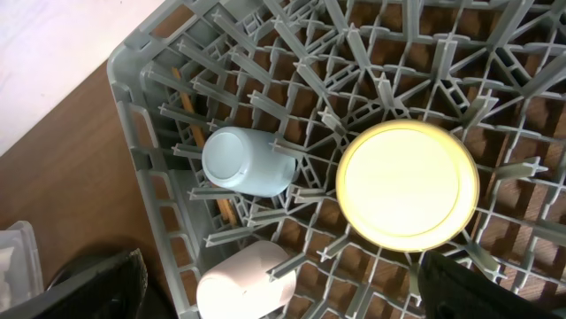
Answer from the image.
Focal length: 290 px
### how far ahead along the gripper direction is the bowl at 409,184
A. 14.3 inches
B. 8.2 inches
C. 4.7 inches
D. 2.7 inches
C

### Give the lateral move that would center the gripper on the bowl at 409,184.
A. right 3.8 inches
B. left 3.8 inches
A

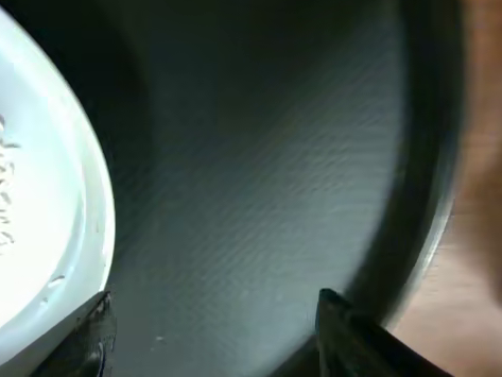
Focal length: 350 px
### how far ahead along the gripper direction is the pale grey plate at 46,207
A. 3.3 inches
B. 2.3 inches
C. 1.5 inches
B

### Give the lateral move that would center the gripper on the pale grey plate at 46,207.
A. right 2.9 inches
B. left 2.9 inches
B

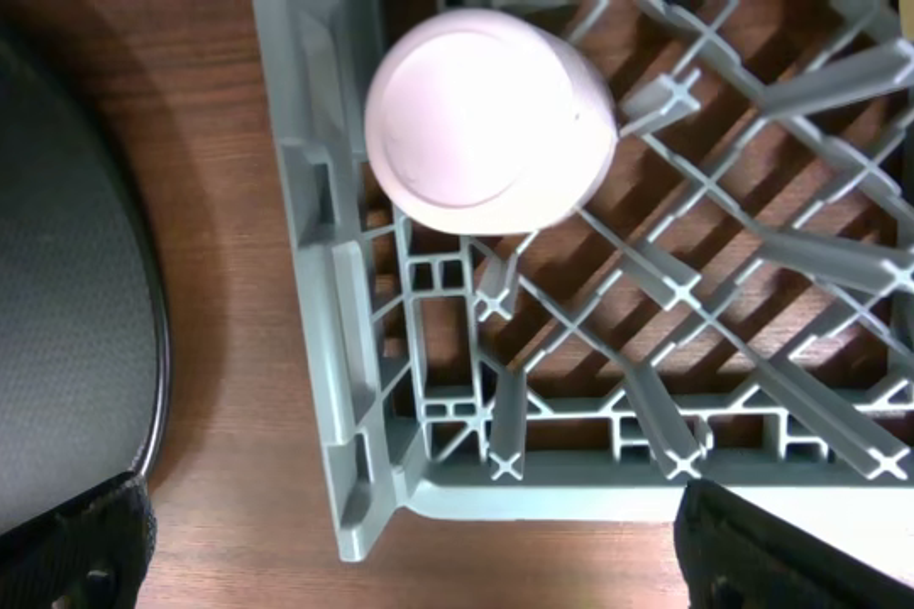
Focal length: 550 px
### how far ahead along the gripper direction is the upside-down pink cup at 488,119
A. 0.9 inches
B. 1.3 inches
C. 2.0 inches
D. 3.2 inches
D

### Give the lateral move that would center the gripper on the upside-down pink cup at 488,119. Give it in inches.
Right 0.8 inches.

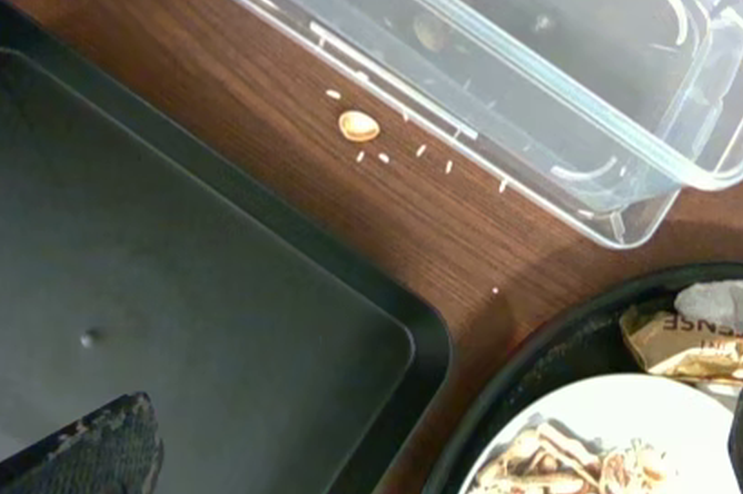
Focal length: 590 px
### how far ahead along the gripper direction is the shallow black tray at 140,249
A. 13.8 inches
B. 6.6 inches
B

### Give the lateral move that would center the gripper on the shallow black tray at 140,249.
A. left 5.6 inches
B. right 5.6 inches
A

